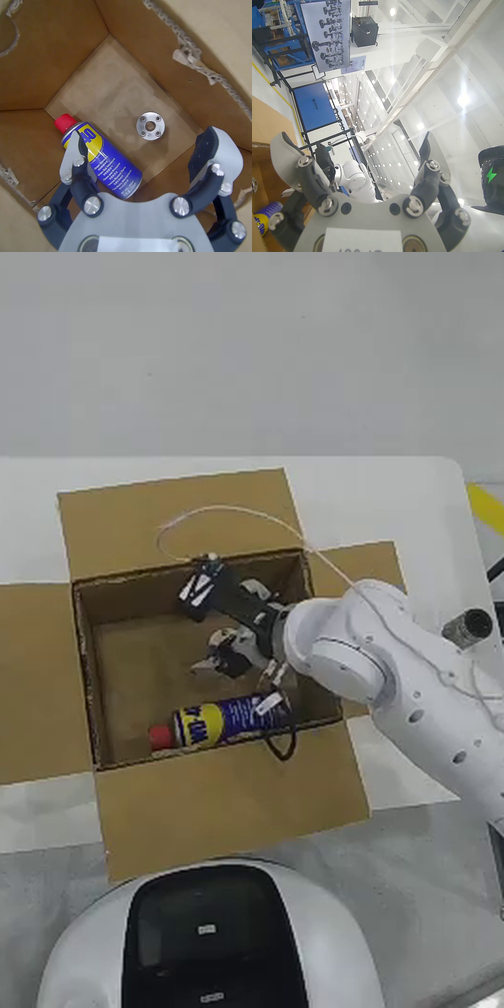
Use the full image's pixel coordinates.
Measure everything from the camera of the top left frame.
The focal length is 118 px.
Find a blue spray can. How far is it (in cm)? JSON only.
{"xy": [104, 159], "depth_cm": 20.5}
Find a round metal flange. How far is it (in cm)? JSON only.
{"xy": [149, 126], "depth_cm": 23.6}
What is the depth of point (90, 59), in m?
0.238
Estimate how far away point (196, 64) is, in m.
0.097
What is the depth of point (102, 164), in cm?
20.4
